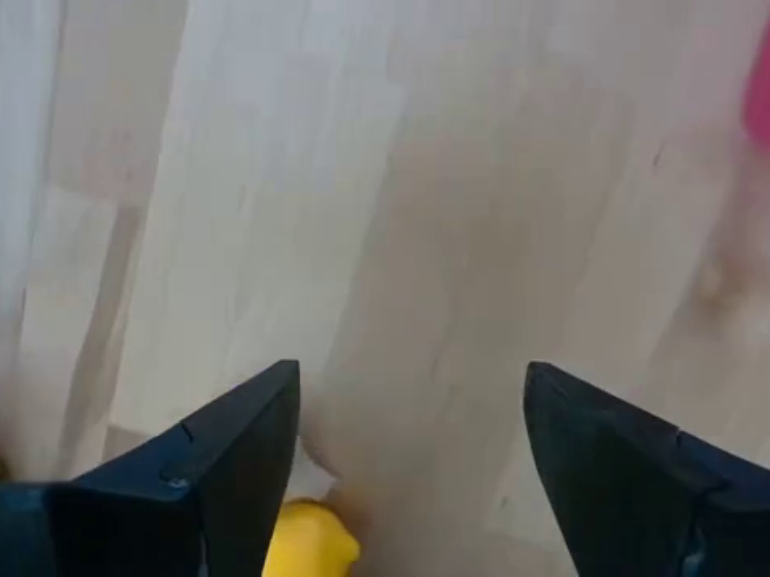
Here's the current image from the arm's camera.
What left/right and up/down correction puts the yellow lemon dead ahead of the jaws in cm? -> 3.4 cm left and 13.4 cm down
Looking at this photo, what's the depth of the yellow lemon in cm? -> 23.4 cm
